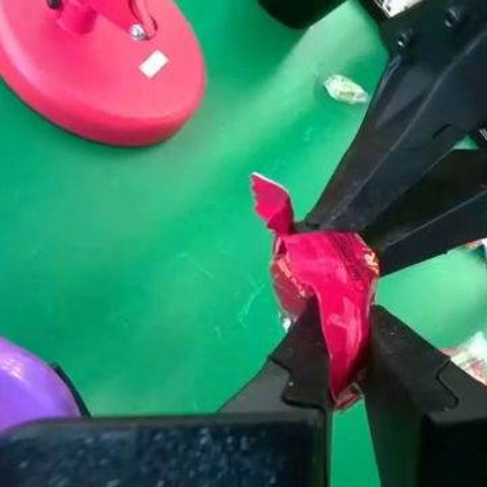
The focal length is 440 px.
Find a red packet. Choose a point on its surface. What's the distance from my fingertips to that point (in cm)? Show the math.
Where the fingertips would meet: pixel (347, 324), depth: about 11.0 cm
Red packet: pixel (322, 263), depth: about 10.4 cm
Ahead = object depth - fingertip depth = 10.4 - 11.0 = -0.6 cm
Right of the fingertips: about -0.6 cm
Down from the fingertips: about -1.5 cm
Total distance = sqrt(ahead^2 + right^2 + down^2) = sqrt((-0.6)^2 + (-0.6)^2 + (-1.5)^2) = 1.7 cm
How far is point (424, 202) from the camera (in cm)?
12.7
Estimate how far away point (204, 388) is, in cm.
29.6
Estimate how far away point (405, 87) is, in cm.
12.7
